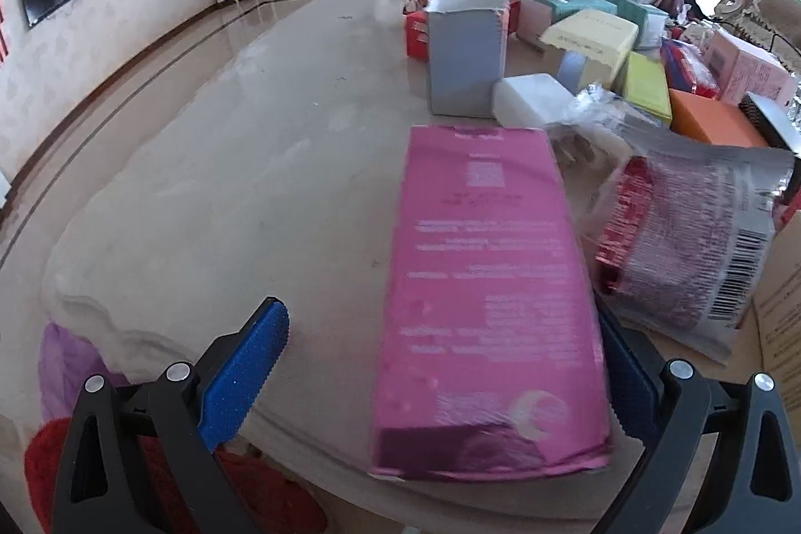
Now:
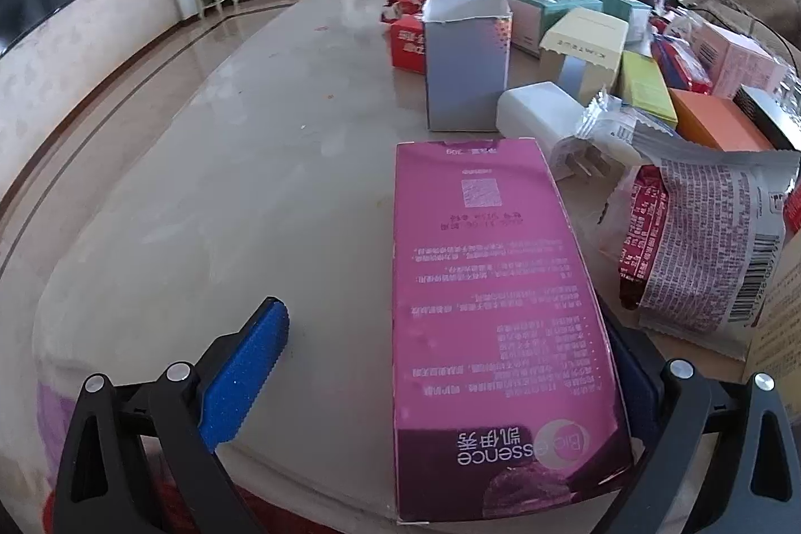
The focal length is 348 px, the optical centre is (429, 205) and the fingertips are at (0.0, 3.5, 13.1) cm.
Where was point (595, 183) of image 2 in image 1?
[585, 173]
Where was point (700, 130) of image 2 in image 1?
[693, 127]
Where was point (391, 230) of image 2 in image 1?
[396, 202]
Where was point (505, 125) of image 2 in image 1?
[500, 112]
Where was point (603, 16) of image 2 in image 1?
[613, 17]
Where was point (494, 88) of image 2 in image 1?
[491, 76]
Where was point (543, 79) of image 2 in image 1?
[541, 71]
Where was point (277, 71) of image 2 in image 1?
[301, 54]
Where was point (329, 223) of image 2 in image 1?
[332, 191]
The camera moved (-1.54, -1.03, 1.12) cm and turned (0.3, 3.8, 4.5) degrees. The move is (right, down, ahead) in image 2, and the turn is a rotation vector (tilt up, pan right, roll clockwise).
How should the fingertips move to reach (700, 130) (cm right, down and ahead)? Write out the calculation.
Match in image 1: (693, 127)
Lens distortion: too large to triangulate
Estimated depth ~ 14.2 cm
Right of the camera ~ 14.6 cm
Down from the camera ~ -4.0 cm
Offset = (right, down, depth) - fingertips = (14.6, -4.0, 14.2) - (0.0, 3.5, 13.1) = (14.6, -7.5, 1.1) cm
Would closing now pinch that exact spot? no
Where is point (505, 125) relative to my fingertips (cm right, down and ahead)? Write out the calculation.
Match in image 1: (500, 112)
Lens distortion: small
Without the rotation = (500, 112) rotated by (-0.3, -3.8, -4.5) degrees = (469, 111)
Shift in x = 469 - 505 = -36 px
Pixels from centre = 469 - 429 = 40 px
Depth = (focal length * move right - pixels from centre * move ahead) / shift = (348 * (-1.54) - 40 * 1.12) / (-36) = (-535.92 - 44.8) / (-36) = -580.72 / (-36) = 16.1 cm
Right of the camera = (x - centre x) * depth / focal length = (505 - 429) * 16.1 / 348 = 3.5 cm
Down from the camera = (y - centre y) * depth / focal length = (125 - 205) * 16.1 / 348 = -3.7 cm
Offset = (right, down, depth) - fingertips = (3.5, -3.7, 16.1) - (0.0, 3.5, 13.1) = (3.5, -7.2, 3.0) cm
Would closing now pinch that exact spot? no
